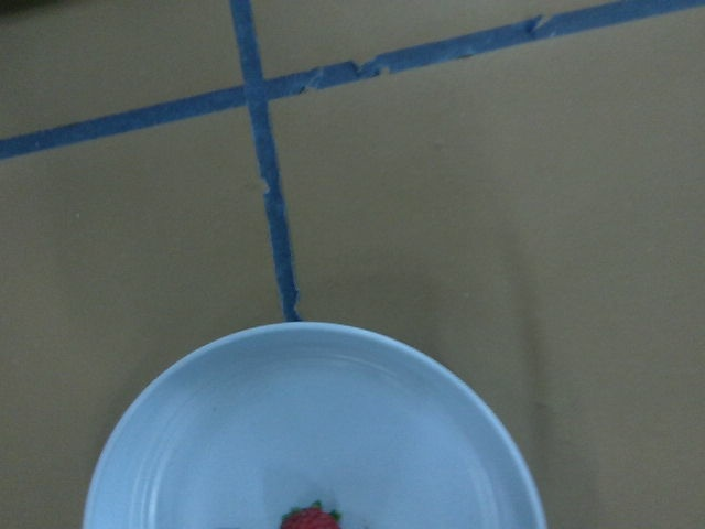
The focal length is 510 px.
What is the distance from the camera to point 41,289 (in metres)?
0.254

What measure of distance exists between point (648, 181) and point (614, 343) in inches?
2.87

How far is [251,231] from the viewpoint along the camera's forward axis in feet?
0.797

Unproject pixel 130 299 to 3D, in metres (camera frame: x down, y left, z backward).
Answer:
(0.018, 0.109, -0.250)

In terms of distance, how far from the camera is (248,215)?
24.3 centimetres

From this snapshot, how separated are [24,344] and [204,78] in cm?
16.0

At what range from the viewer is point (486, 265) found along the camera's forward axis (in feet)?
0.759

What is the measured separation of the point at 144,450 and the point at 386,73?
206 mm

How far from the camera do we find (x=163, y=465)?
0.239 meters

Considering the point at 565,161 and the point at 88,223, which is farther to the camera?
the point at 88,223

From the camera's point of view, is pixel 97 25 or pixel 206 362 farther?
pixel 97 25

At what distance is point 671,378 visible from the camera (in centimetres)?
22.3

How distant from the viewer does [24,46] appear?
10.02 inches

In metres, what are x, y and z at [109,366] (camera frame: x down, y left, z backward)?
(0.051, 0.120, -0.251)

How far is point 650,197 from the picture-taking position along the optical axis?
223 millimetres

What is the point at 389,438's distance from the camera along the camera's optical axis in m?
0.232

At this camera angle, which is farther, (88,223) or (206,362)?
(88,223)

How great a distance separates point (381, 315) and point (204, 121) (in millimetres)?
126

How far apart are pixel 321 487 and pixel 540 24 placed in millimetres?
233

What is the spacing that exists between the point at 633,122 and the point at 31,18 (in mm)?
293

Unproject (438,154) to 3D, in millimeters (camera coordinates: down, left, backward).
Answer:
(-49, -39, -233)
